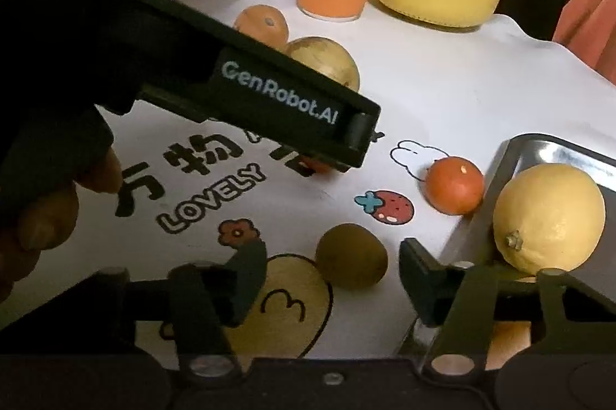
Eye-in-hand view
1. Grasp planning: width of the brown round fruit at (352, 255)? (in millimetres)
It measures about 30 millimetres.
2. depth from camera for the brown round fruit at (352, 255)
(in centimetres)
It's 16.0 centimetres away.
